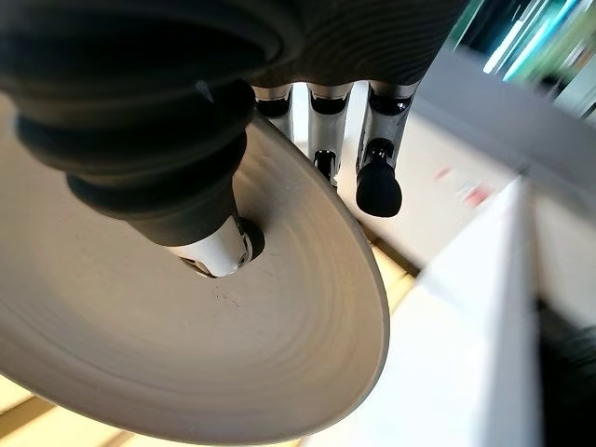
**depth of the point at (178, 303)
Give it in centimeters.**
approx. 16.1cm

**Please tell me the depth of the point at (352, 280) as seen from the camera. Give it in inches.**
approx. 4.3in

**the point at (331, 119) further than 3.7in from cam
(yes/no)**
yes

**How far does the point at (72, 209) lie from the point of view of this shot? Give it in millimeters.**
approx. 134mm

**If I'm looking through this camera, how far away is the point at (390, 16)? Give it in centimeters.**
approx. 6.3cm

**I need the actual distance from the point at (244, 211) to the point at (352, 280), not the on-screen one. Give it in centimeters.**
approx. 4.8cm

